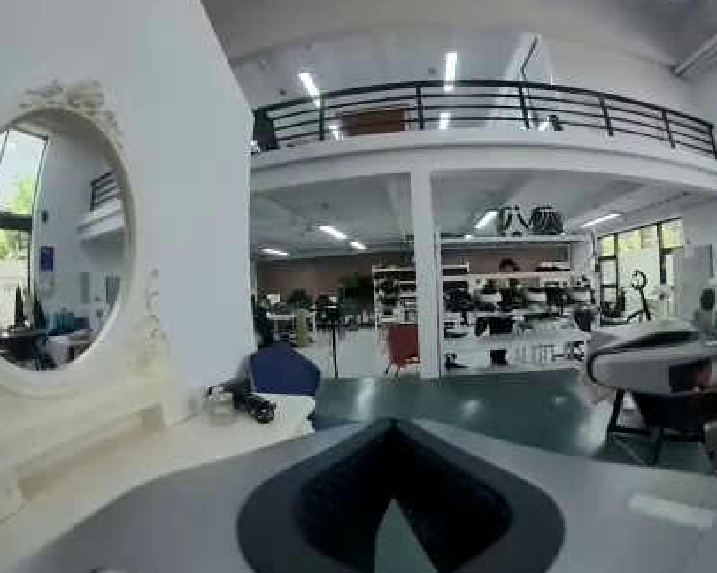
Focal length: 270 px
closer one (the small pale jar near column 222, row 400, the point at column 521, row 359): The small pale jar near column 222, row 400.
